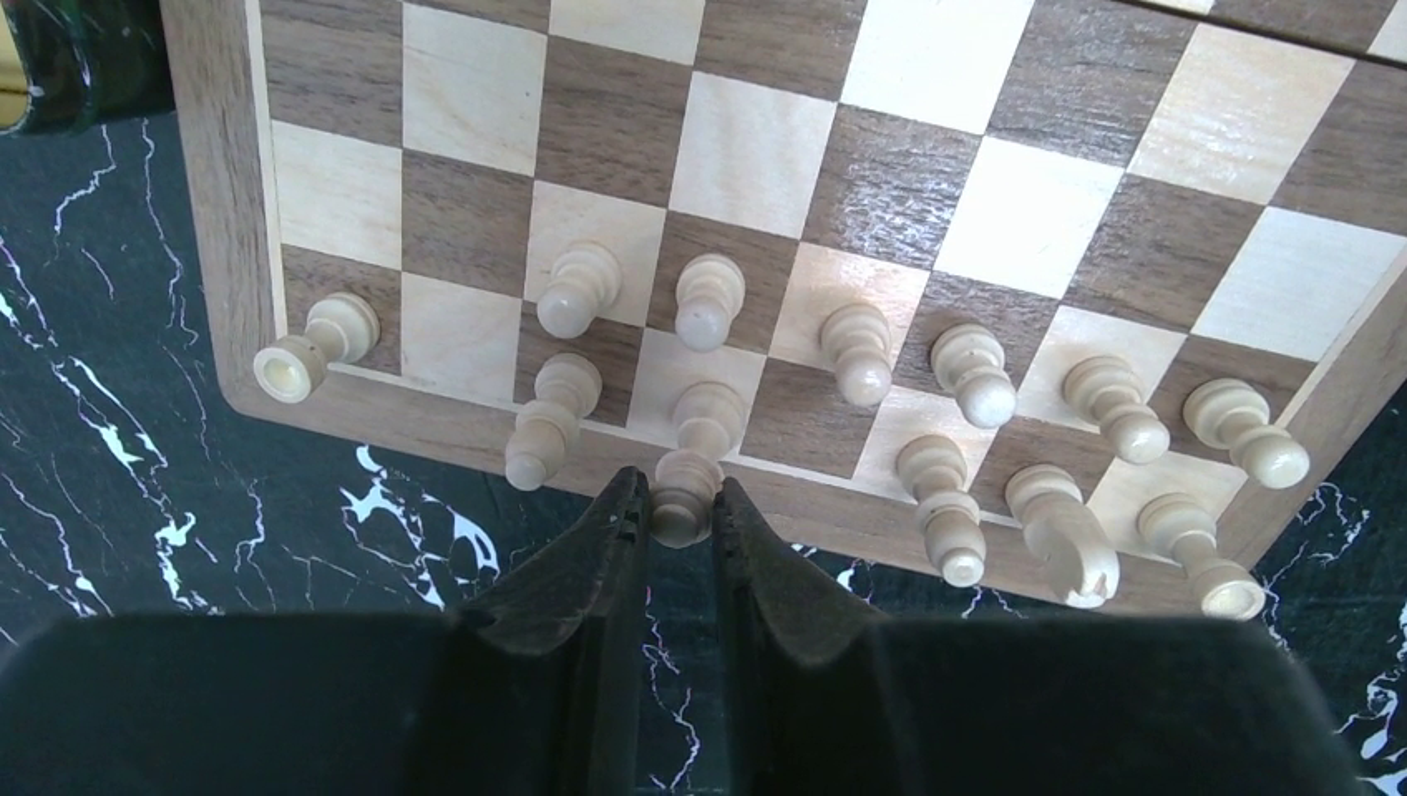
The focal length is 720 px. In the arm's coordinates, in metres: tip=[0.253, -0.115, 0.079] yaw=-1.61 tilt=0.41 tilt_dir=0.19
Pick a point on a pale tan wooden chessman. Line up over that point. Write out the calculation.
Pale tan wooden chessman: at (704, 435)
Where the gripper would land: (689, 436)
Error right in the image: about 0.004 m
Error up in the image: about -0.001 m
Image right, in the arm's axes = (cos(yaw), sin(yaw)) = (cos(-1.61), sin(-1.61)) = (-0.039, -0.999)
Image up, in the arm's axes = (-sin(yaw), cos(yaw)) = (0.999, -0.039)
Move = error right * image right + error up * image up = 0.004 * (-0.039, -0.999) + (-0.001) * (0.999, -0.039) = (-0.001, -0.004) m
New position = tip + move = (0.253, -0.115) + (-0.001, -0.004) = (0.252, -0.119) m
Length of the move = sqrt((-0.001)^2 + (-0.004)^2) = 0.004 m
Lined up before moving (within 0.02 m)? 0.004 < 0.02, so yes
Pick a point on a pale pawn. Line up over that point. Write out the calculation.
Pale pawn: at (710, 299)
Where the gripper would land: (689, 436)
Error right in the image: about 0.006 m
Error up in the image: about 0.035 m
Image right, in the arm's axes = (cos(yaw), sin(yaw)) = (cos(-1.61), sin(-1.61)) = (-0.039, -0.999)
Image up, in the arm's axes = (-sin(yaw), cos(yaw)) = (0.999, -0.039)
Move = error right * image right + error up * image up = 0.006 * (-0.039, -0.999) + 0.035 * (0.999, -0.039) = (0.035, -0.007) m
New position = tip + move = (0.253, -0.115) + (0.035, -0.007) = (0.288, -0.122) m
Length of the move = sqrt(0.035^2 + (-0.007)^2) = 0.036 m
Lined up before moving (within 0.02 m)? 0.036 >= 0.02, so no
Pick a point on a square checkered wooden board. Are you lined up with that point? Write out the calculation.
Square checkered wooden board: at (224, 249)
Where the gripper would land: (689, 436)
Error right in the image: about -0.118 m
Error up in the image: about 0.037 m
Image right, in the arm's axes = (cos(yaw), sin(yaw)) = (cos(-1.61), sin(-1.61)) = (-0.039, -0.999)
Image up, in the arm's axes = (-sin(yaw), cos(yaw)) = (0.999, -0.039)
Move = error right * image right + error up * image up = -0.118 * (-0.039, -0.999) + 0.037 * (0.999, -0.039) = (0.042, 0.116) m
New position = tip + move = (0.253, -0.115) + (0.042, 0.116) = (0.295, 0.001) m
Length of the move = sqrt(0.042^2 + 0.116^2) = 0.123 m
Lined up (within 0.02 m)? 0.123 >= 0.02, so no
